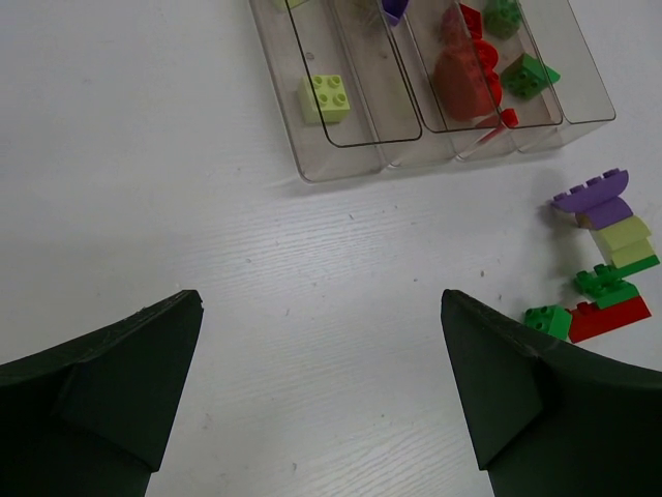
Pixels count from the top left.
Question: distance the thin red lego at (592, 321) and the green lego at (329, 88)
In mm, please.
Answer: 295 mm.

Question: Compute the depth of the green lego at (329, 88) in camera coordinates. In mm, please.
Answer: 321 mm.

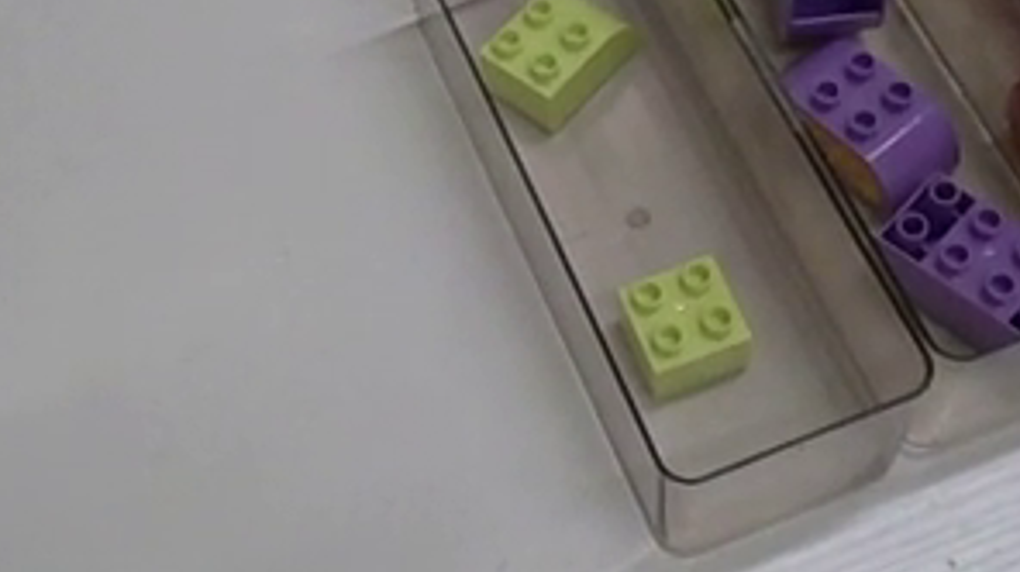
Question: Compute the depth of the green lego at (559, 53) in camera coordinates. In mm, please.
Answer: 446 mm.

